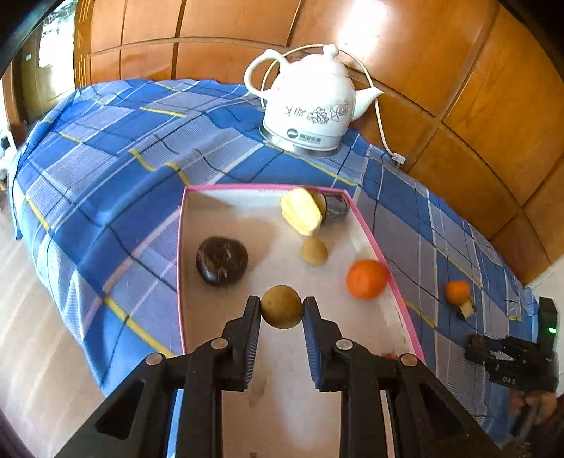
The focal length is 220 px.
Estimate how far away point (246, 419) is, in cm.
12.0
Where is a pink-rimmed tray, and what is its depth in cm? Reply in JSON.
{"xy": [182, 247], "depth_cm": 16.1}
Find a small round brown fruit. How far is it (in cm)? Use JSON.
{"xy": [281, 305], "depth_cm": 10.9}
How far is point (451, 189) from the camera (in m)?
0.422
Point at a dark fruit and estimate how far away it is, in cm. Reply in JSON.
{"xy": [221, 260], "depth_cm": 16.5}
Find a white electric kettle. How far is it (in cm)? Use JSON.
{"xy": [310, 109], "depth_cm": 27.6}
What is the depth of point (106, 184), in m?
0.197
